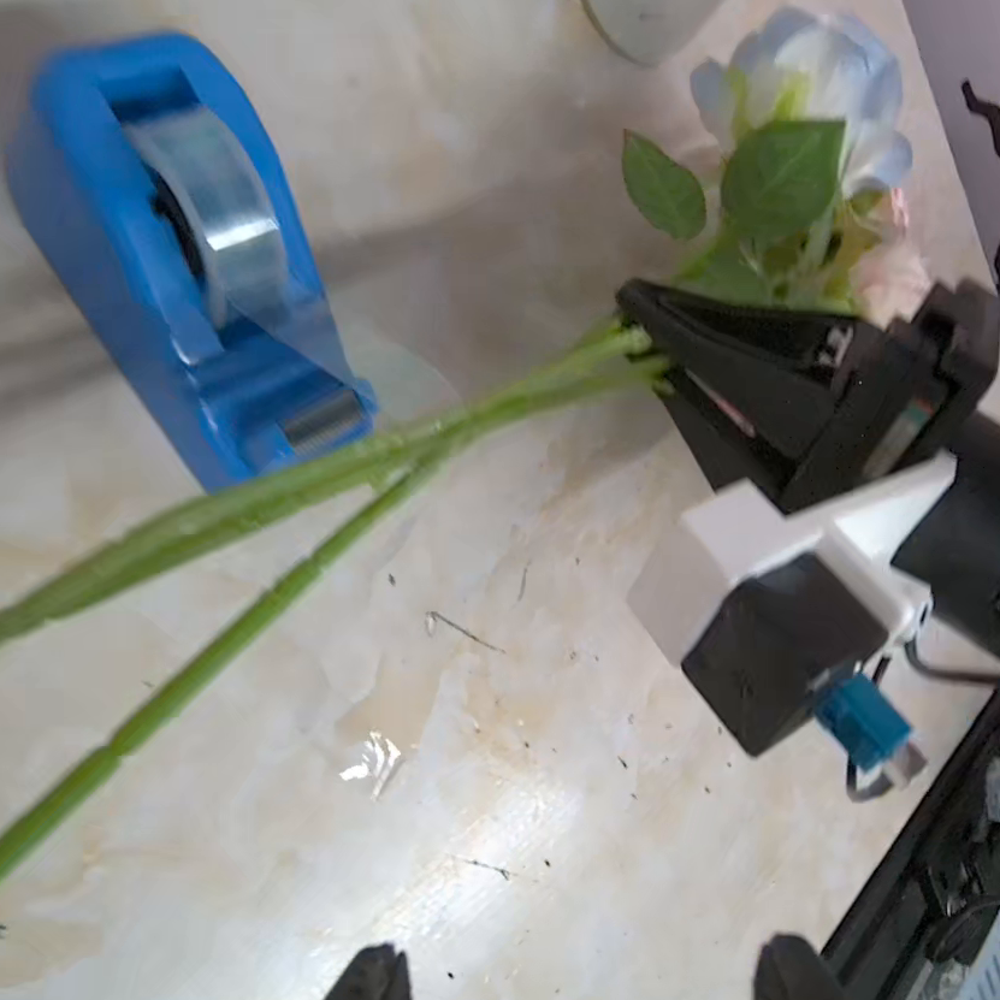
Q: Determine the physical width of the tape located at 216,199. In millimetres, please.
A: 24mm
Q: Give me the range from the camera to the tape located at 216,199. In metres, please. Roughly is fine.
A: 0.20m
